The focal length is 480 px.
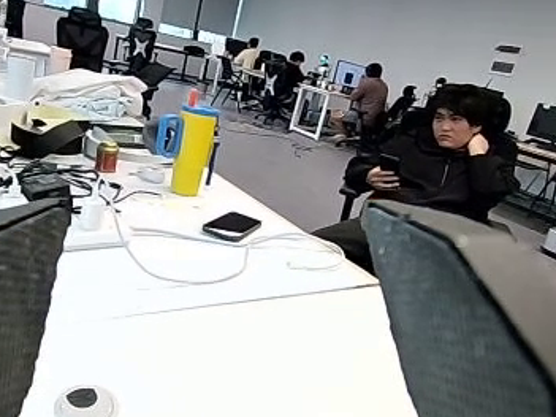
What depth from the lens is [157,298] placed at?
2.145ft

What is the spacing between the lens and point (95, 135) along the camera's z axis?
116.0 cm

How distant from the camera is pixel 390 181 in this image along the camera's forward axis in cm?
192.4

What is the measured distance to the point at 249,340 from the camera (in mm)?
624

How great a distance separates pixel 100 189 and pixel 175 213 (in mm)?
174

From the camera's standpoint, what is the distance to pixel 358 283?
2.875 ft

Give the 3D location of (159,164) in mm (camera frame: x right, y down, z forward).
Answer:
(-317, -118, 1242)

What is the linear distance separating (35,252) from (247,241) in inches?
33.33

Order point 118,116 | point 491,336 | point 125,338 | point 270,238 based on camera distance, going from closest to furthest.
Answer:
1. point 491,336
2. point 125,338
3. point 270,238
4. point 118,116

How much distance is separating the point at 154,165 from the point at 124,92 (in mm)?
572

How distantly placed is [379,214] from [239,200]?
106.0 centimetres

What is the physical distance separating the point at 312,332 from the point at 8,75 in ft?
4.35

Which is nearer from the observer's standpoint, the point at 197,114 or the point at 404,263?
the point at 404,263

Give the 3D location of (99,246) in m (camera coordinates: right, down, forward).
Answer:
(-0.288, 0.062, 0.744)

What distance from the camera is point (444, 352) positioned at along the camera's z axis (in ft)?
0.25

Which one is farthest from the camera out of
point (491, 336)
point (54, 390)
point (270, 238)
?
point (270, 238)

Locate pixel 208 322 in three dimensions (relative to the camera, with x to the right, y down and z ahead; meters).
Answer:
(-0.093, 0.150, 0.634)

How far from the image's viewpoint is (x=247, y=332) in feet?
2.10

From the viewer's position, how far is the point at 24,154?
1.06 metres

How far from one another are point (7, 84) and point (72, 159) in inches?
22.61

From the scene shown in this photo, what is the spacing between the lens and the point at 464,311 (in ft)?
0.23

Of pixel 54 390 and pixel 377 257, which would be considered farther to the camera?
pixel 54 390

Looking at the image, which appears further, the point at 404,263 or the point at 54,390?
the point at 54,390
